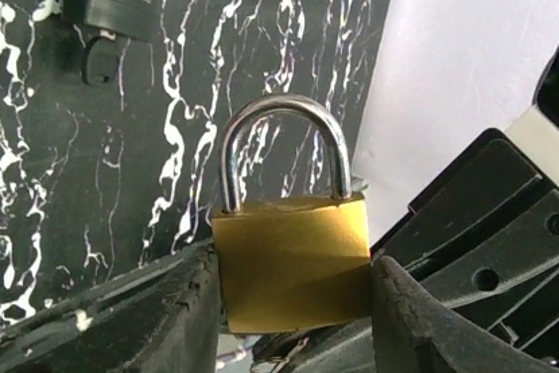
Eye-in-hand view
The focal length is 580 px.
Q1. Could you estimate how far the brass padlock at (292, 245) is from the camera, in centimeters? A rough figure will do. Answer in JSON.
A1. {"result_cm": 14}

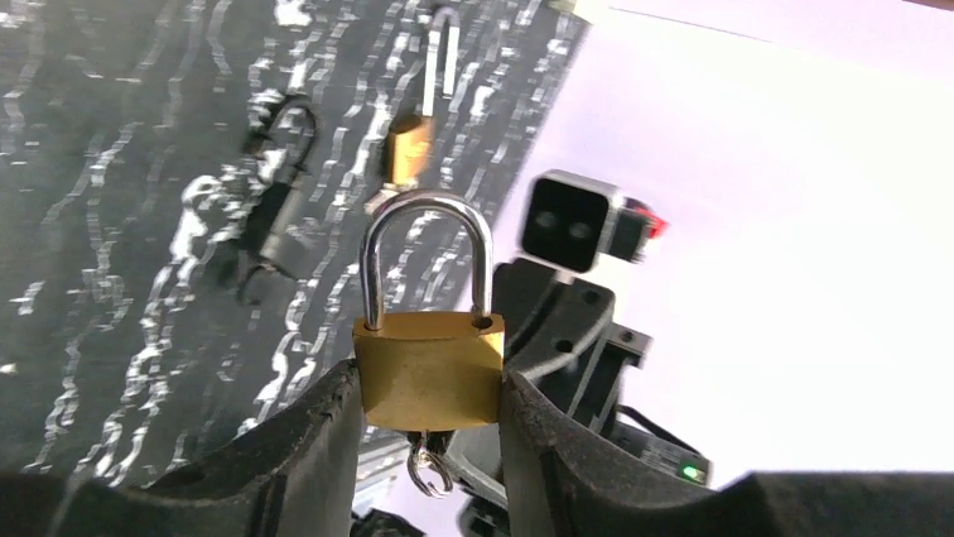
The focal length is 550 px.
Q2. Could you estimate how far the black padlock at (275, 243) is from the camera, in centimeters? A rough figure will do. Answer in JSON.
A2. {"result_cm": 33}

